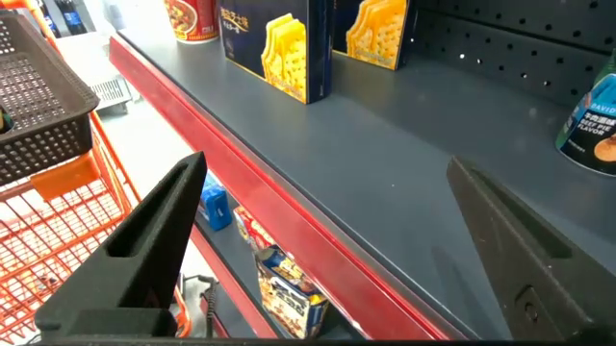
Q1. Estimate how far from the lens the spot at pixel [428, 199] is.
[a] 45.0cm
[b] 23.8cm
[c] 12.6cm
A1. [b]

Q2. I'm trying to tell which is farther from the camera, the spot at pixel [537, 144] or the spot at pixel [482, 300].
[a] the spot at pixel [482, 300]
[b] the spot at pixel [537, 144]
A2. [b]

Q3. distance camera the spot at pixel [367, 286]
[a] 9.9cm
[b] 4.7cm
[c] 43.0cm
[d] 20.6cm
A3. [d]

